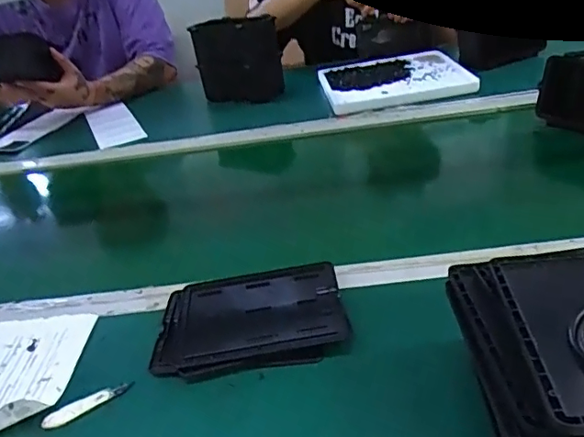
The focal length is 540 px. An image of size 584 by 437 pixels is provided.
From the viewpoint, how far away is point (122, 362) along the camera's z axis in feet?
1.76

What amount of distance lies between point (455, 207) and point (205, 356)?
1349 millimetres

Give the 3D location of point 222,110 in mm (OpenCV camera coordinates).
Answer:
(-159, -248, 1237)

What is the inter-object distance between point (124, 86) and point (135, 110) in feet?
0.23

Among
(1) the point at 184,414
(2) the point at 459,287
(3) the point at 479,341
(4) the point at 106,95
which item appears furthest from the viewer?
(4) the point at 106,95

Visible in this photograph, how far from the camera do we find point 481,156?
162.5 centimetres

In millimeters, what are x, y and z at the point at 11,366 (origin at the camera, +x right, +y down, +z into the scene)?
(-288, 152, 551)

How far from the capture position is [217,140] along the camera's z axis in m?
1.07

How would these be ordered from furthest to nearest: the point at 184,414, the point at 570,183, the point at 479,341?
1. the point at 570,183
2. the point at 184,414
3. the point at 479,341

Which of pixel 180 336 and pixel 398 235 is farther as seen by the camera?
pixel 398 235

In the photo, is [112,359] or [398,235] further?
[398,235]

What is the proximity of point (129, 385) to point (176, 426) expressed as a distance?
72mm

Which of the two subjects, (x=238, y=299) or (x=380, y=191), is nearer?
(x=238, y=299)

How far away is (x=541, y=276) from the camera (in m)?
0.37

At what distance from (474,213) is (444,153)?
0.22 meters

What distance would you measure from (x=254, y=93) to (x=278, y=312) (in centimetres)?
74.8

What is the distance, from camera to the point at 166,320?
0.56 m

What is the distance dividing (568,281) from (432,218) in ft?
4.55

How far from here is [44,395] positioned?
0.50 metres

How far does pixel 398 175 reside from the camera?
1.68 metres

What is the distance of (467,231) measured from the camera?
1.70 m

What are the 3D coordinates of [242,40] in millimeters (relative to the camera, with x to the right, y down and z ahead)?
(-102, -370, 1126)

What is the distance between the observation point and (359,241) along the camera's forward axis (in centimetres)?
175.7
